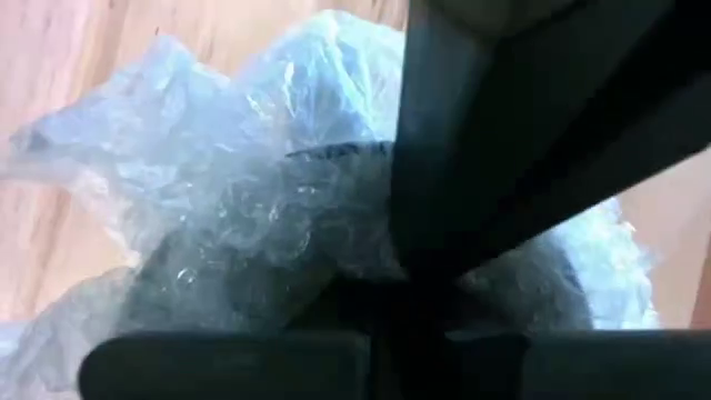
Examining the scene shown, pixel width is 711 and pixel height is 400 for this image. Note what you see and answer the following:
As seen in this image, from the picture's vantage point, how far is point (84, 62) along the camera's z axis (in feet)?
0.391

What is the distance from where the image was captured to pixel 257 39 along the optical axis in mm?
127

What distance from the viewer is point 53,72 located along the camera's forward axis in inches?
4.65

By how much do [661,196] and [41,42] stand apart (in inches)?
9.21

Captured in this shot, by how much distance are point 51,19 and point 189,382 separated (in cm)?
14.0

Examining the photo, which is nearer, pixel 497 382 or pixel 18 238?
pixel 497 382

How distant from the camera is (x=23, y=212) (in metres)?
0.123

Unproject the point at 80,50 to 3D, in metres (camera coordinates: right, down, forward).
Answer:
(-0.092, -0.050, 0.119)

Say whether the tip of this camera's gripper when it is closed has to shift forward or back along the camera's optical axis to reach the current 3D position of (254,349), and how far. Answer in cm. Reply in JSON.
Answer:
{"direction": "back", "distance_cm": 7.5}

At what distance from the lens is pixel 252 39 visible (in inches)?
4.98

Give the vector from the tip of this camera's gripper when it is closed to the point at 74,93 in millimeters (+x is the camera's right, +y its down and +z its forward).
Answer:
(-105, -55, 11)

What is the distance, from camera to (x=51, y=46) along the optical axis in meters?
0.117

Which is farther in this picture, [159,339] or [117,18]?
[117,18]

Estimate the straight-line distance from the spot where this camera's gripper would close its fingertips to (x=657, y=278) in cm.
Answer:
12.0

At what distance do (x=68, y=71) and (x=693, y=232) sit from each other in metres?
0.243

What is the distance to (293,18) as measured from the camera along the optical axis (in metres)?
0.126

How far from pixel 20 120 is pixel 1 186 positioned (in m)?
0.023

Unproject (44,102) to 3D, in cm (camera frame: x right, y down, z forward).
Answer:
(-10.4, -3.3, 11.9)

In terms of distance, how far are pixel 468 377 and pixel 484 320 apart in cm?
1.5

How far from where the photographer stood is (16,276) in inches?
4.84

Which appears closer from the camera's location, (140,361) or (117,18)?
(140,361)

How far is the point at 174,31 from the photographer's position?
12.3 centimetres

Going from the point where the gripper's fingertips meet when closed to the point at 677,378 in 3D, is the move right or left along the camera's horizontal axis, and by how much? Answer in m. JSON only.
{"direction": "right", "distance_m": 0.023}

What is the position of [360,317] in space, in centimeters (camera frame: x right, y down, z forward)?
(0.1, 2.0, 6.2)

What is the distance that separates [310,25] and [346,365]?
0.392 feet
